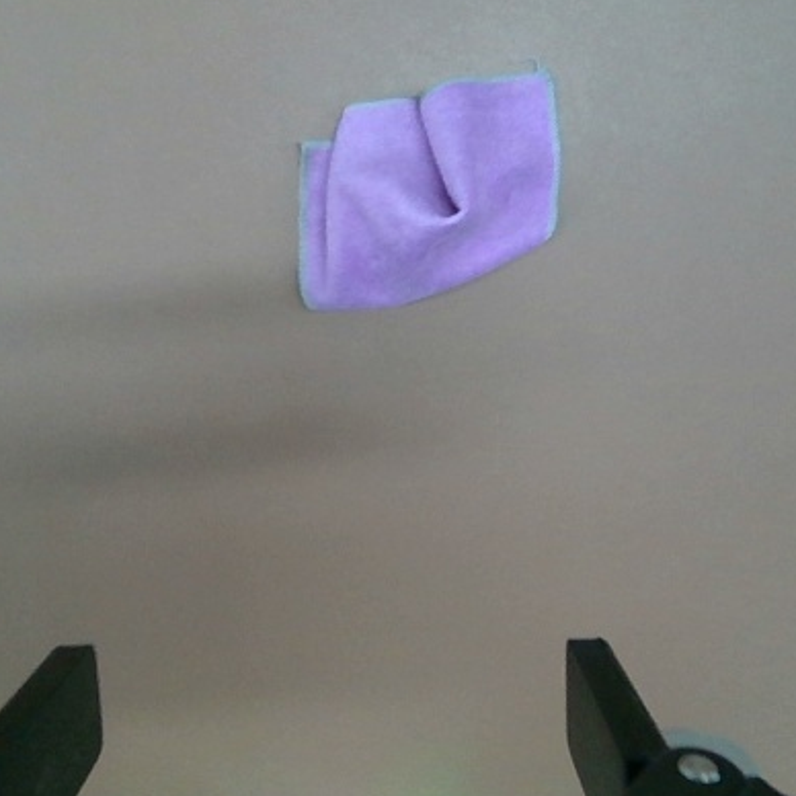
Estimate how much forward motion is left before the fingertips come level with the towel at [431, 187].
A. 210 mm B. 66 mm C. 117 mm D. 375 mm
D
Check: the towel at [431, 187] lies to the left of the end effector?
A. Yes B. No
B
